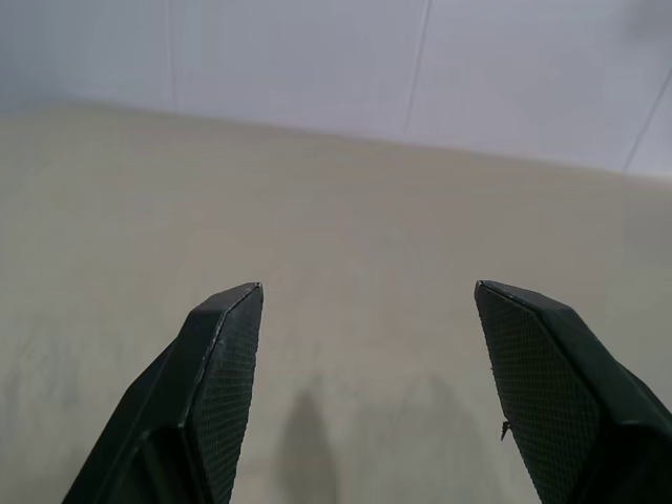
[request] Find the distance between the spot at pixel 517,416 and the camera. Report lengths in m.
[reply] Around 0.083 m.
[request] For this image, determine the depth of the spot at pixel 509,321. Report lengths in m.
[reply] I'd estimate 0.086 m.
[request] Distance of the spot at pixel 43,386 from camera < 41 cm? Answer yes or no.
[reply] yes
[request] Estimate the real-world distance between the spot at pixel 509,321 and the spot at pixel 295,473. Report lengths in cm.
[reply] 13.1 cm or so.
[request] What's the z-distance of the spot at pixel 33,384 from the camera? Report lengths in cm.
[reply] The camera is 19.5 cm from the spot at pixel 33,384.
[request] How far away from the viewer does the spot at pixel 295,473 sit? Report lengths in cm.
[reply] 17.6 cm.
